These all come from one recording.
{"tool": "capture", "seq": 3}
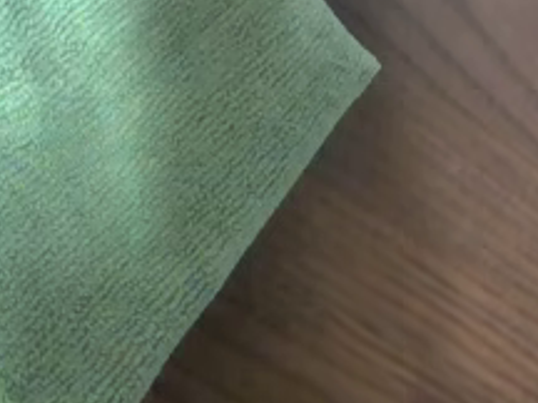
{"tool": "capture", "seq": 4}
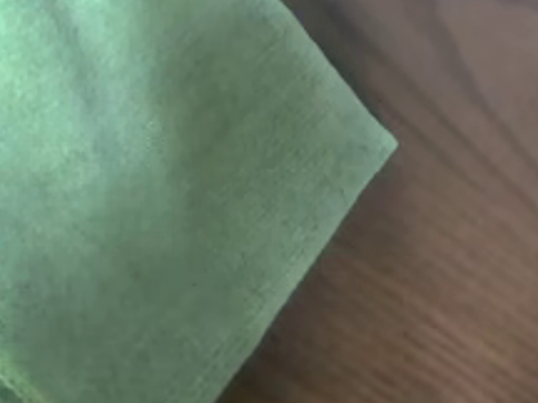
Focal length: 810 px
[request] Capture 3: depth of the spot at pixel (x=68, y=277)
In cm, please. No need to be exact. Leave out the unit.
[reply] 18
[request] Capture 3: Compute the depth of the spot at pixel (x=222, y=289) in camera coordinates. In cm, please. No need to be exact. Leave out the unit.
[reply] 23
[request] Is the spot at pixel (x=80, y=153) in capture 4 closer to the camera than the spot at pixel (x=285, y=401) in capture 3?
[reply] yes
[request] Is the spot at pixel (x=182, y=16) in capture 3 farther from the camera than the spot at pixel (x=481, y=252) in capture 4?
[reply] no
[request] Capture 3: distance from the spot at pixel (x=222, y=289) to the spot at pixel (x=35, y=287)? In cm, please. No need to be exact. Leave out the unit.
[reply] 7
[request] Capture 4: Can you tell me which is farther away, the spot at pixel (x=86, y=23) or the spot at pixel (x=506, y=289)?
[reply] spot at pixel (x=506, y=289)
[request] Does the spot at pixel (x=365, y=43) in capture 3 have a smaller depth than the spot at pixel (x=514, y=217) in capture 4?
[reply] yes
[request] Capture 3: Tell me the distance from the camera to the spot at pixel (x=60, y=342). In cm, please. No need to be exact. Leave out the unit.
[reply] 17
